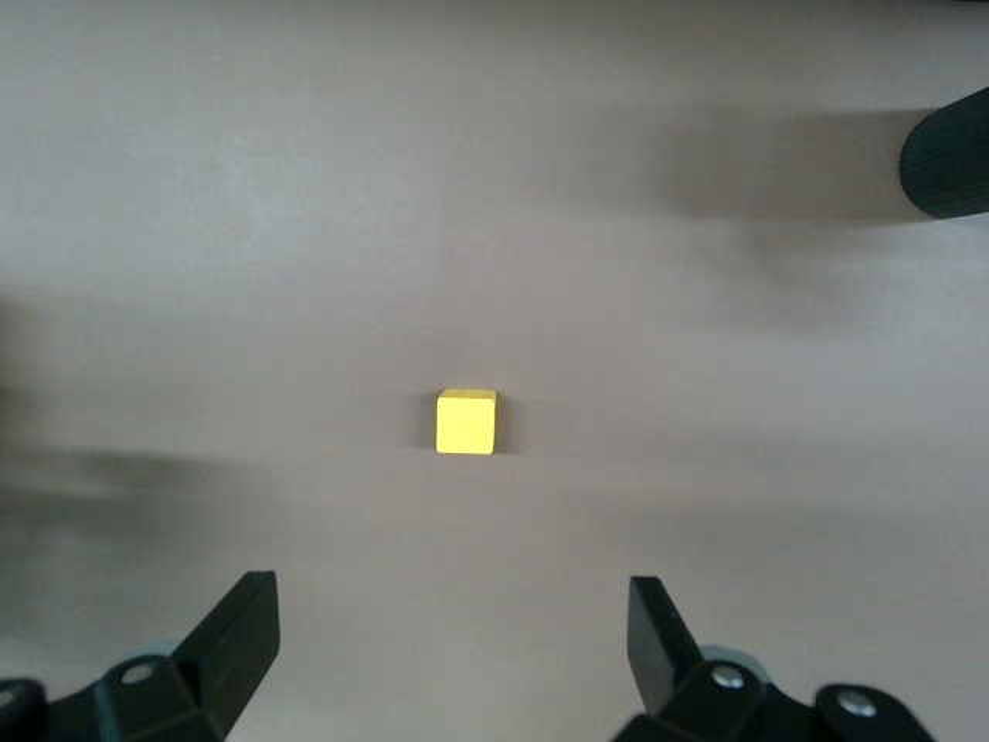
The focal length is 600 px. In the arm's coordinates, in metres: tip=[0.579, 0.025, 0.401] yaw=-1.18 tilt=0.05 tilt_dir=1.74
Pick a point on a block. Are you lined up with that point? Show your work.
Block: at (467, 422)
Spot straight below the gripper: (502, 391)
Error right in the image ≈ -0.029 m
Error up in the image ≈ -0.020 m
Image right, in the arm's axes = (cos(yaw), sin(yaw)) = (cos(-1.18), sin(-1.18)) = (0.381, -0.925)
Image up, in the arm's axes = (-sin(yaw), cos(yaw)) = (0.925, 0.381)
Move = error right × image right + error up × image up = -0.029 × (0.381, -0.925) + (-0.020) × (0.925, 0.381) = (-0.030, 0.019) m
Goal = tip + move = (0.579, 0.025) + (-0.030, 0.019) = (0.549, 0.044) m
Length of the move = √((-0.030)² + 0.019²) = 0.036 m
Lined up (within 0.02 m)? 0.036 ≥ 0.02, so no
